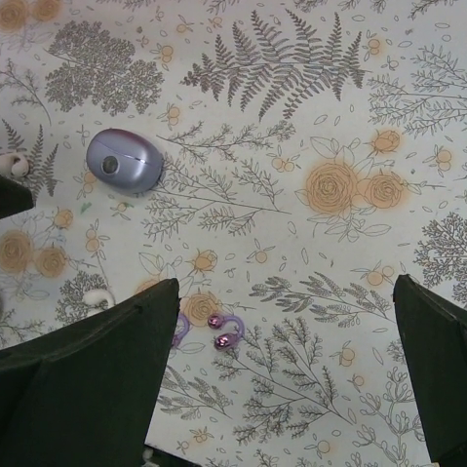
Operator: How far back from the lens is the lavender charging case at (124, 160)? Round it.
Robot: Roughly 30 cm.
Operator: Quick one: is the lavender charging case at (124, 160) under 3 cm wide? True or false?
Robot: False.
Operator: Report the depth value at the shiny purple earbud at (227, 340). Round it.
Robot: Roughly 29 cm.
